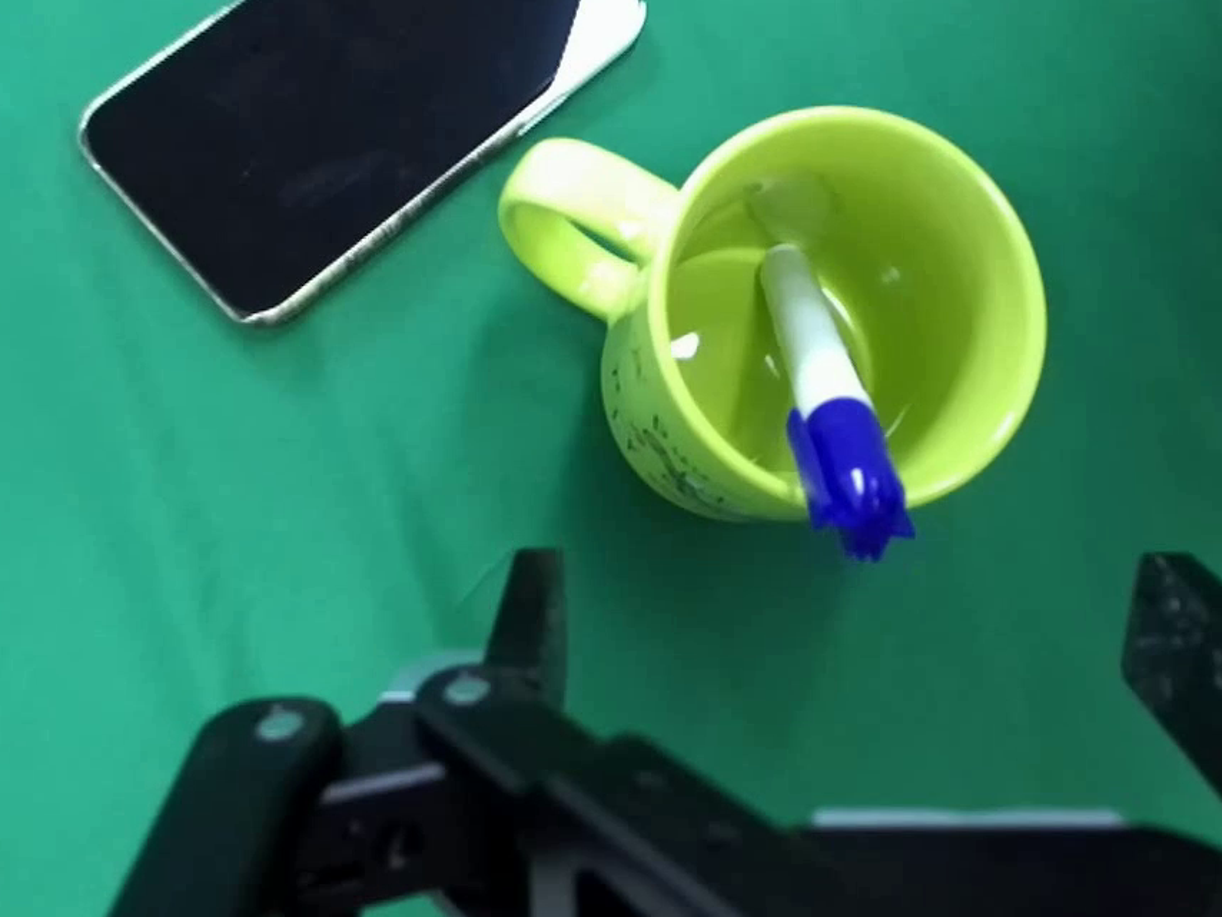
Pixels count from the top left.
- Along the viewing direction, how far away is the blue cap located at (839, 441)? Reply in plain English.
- The depth is 20.3 cm.
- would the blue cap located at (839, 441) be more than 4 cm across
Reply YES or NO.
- NO
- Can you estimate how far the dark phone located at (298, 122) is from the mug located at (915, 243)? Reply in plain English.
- About 16.8 cm.
